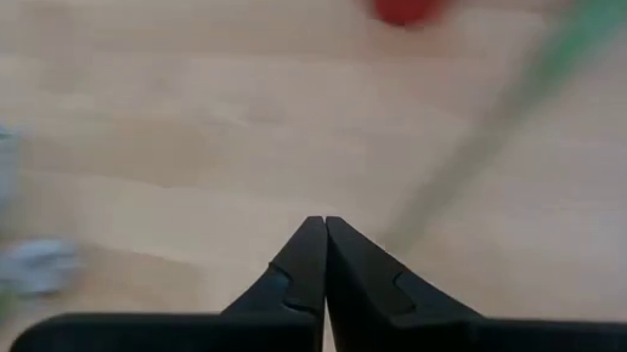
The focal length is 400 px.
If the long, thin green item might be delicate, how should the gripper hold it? Gently, with a light grip
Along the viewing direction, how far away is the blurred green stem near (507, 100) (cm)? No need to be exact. 23 centimetres.
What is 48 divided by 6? Eight
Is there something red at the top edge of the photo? Yes, there is
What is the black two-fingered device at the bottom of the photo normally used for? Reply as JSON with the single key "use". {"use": "gripping and picking up objects"}
